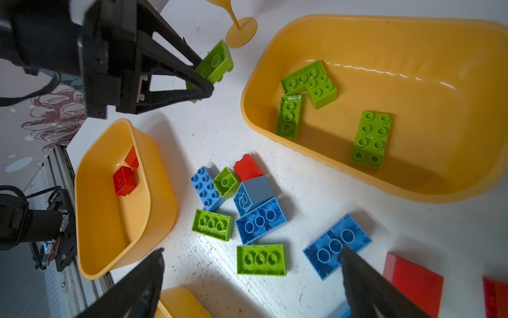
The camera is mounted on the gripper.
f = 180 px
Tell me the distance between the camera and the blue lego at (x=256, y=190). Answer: 0.234 metres
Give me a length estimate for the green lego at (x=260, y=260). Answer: 0.062 metres
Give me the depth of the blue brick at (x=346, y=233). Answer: 0.191 metres
